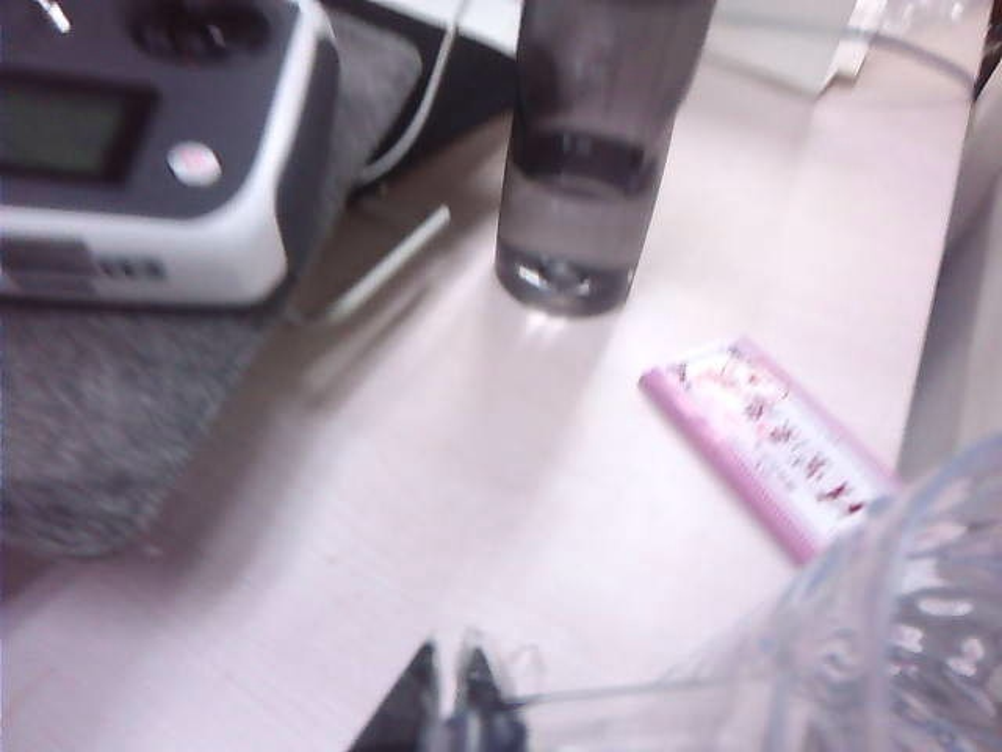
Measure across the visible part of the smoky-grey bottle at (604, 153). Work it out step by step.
Actual size ≈ 6.5 cm
Edges: (509, 144), (665, 160)
Size in pixels = sqrt((665 - 509)^2 + (160 - 144)^2) = 157 px
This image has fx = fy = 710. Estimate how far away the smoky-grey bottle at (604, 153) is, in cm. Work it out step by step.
Depth = focal length * actual size / size in pixels = 710 * 6.5 / 157 = 29.4 cm
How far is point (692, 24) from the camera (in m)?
0.249
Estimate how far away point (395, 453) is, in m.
0.277
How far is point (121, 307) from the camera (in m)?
0.221
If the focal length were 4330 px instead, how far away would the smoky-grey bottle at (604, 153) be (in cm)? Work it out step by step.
Depth = focal length * actual size / size in pixels = 4330 * 6.5 / 157 = 179.3 cm
